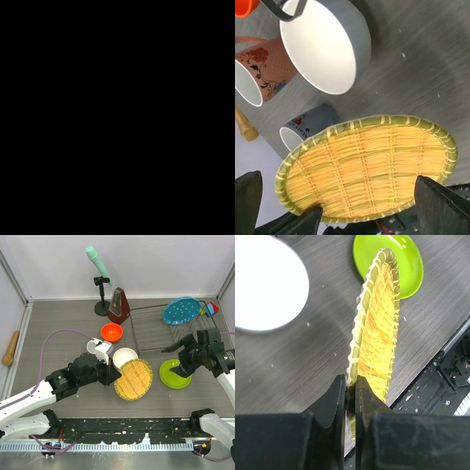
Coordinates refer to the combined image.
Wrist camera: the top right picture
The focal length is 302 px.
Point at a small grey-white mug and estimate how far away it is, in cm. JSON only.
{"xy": [306, 124], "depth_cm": 47.9}
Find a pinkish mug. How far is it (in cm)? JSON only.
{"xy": [251, 69], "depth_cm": 40.8}
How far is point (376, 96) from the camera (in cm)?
42.5
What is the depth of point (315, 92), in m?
0.522
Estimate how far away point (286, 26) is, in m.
0.359
